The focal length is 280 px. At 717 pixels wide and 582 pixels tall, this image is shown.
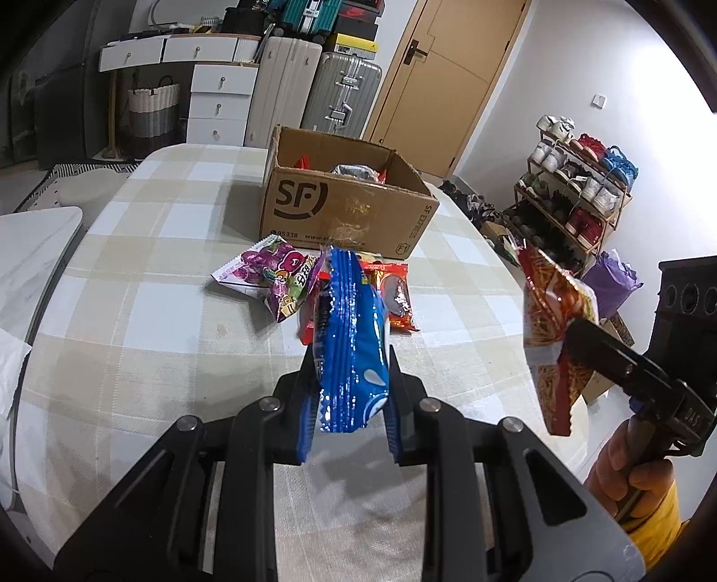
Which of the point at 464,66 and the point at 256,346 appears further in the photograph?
the point at 464,66

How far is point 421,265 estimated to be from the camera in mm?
391

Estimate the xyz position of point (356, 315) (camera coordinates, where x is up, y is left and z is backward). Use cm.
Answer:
(-1.3, -0.2, -10.5)

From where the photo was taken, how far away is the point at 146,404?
155mm

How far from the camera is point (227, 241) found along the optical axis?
0.309 meters

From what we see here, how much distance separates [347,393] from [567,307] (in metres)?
0.104

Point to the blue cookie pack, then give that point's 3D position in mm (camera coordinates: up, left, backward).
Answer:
(350,340), at (-21, 0, -99)

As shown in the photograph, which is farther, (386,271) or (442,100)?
(442,100)

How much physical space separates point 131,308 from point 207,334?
0.087 meters

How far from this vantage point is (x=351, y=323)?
0.103 meters

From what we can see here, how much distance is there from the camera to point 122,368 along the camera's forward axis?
164mm

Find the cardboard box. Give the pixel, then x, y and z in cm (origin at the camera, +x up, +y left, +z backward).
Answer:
[345,210], at (8.2, 0.6, -30.7)

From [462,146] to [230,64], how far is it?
2.051 meters

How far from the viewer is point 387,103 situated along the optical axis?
5.839 feet

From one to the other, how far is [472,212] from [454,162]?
92.2 centimetres

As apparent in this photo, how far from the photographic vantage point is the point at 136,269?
0.768ft

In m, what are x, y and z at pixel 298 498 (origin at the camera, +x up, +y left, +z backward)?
(-0.152, 0.037, -0.149)

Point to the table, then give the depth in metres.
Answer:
[134,313], 0.202 metres

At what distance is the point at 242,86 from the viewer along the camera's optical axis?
1.081m

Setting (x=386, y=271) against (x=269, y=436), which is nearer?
(x=269, y=436)
